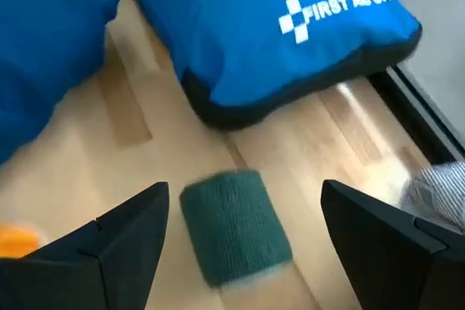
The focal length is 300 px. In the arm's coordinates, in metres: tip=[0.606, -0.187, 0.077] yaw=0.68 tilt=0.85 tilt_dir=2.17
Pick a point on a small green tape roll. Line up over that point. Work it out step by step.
Small green tape roll: at (237, 227)
Going straight down, the gripper lands at: (240, 223)
Gap right in the picture ~ -0.002 m
Gap up in the picture ~ -0.001 m
Picture right, in the arm's axes = (cos(yaw), sin(yaw)) = (cos(0.68), sin(0.68)) = (0.778, 0.629)
Picture up, in the arm's axes = (-sin(yaw), cos(yaw)) = (-0.629, 0.778)
Move = gap right * picture right + gap up * picture up = -0.002 * (0.778, 0.629) + (-0.001) * (-0.629, 0.778) = (-0.001, -0.002) m
Target = tip + move = (0.606, -0.187) + (-0.001, -0.002) = (0.605, -0.189) m
Distance to move = sqrt((-0.001)**2 + (-0.002)**2) = 0.002 m
Lined up already (within 0.02 m)? 0.002 < 0.02, so yes
